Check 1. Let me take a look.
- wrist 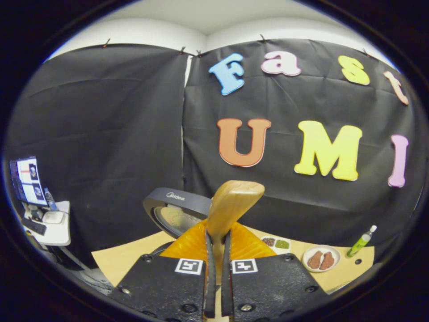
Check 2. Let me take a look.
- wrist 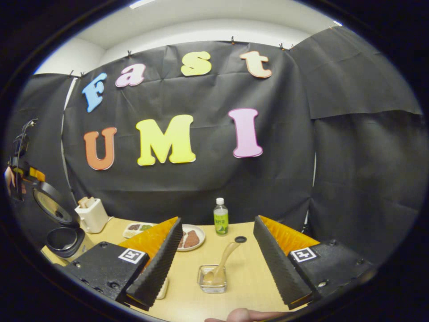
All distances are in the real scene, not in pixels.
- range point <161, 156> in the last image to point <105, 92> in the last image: 29 inches
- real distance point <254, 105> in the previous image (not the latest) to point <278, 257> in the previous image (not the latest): 33 inches
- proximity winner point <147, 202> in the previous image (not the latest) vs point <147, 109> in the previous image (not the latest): point <147, 202> in the previous image (not the latest)
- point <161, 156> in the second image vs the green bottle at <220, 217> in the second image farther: point <161, 156> in the second image
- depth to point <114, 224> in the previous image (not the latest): 34 inches
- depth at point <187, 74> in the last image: 30 inches
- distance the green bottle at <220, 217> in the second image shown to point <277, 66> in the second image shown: 45 inches
